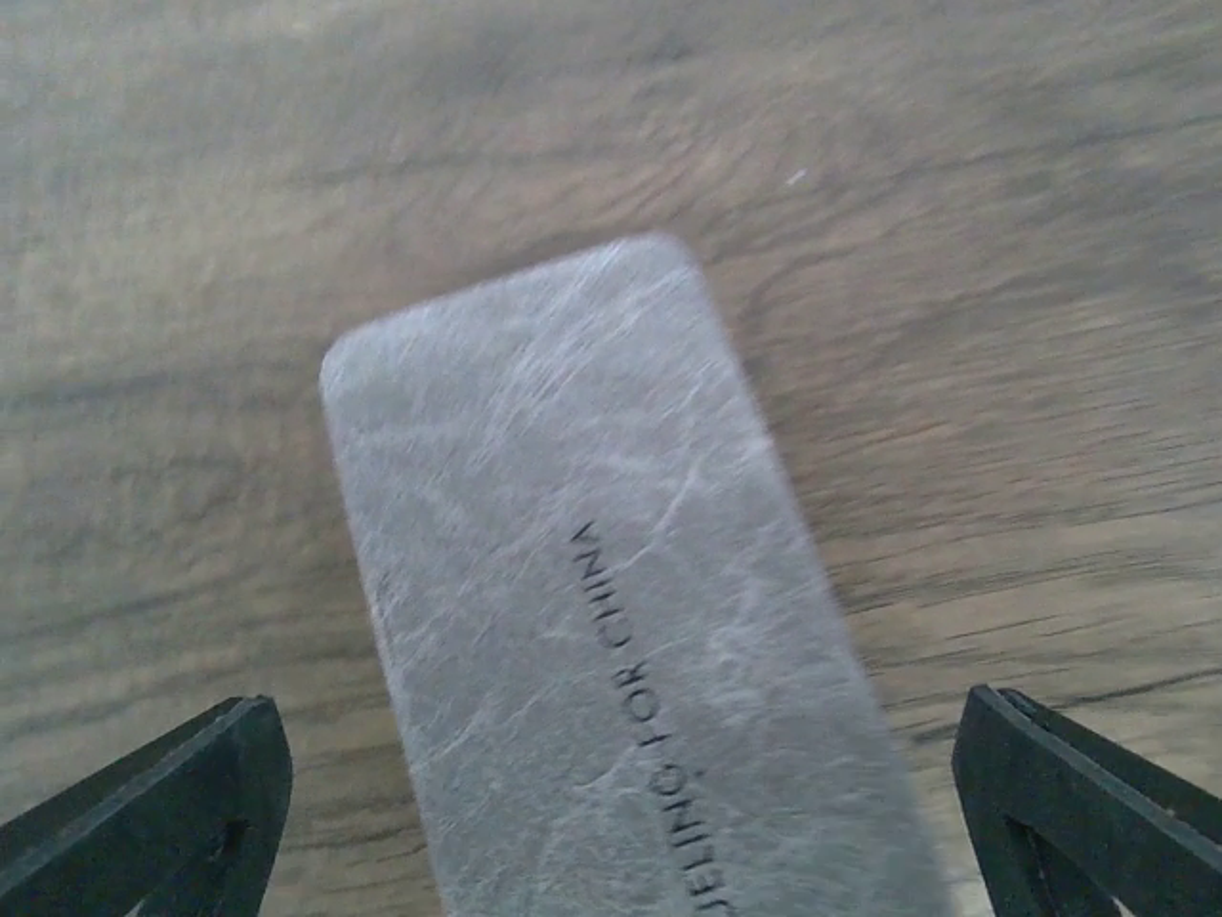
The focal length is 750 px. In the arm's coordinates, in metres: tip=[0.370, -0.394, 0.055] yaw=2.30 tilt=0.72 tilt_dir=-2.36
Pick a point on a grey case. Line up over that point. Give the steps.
Grey case: pixel (642, 726)
Going straight down, the gripper lands at: (626, 733)
Gap right in the picture: about 0.002 m
Gap up in the picture: about 0.001 m
Picture right, in the arm's axes = (cos(yaw), sin(yaw)) = (cos(2.30), sin(2.30)) = (-0.666, 0.746)
Picture up, in the arm's axes = (-sin(yaw), cos(yaw)) = (-0.746, -0.666)
Move = gap right * picture right + gap up * picture up = 0.002 * (-0.666, 0.746) + 0.001 * (-0.746, -0.666) = (-0.002, 0.001) m
Goal = tip + move = (0.370, -0.394) + (-0.002, 0.001) = (0.368, -0.393) m
Length of the move = sqrt((-0.002)^2 + 0.001^2) = 0.002 m
Already lined up (within 0.02 m)? 0.002 < 0.02, so yes
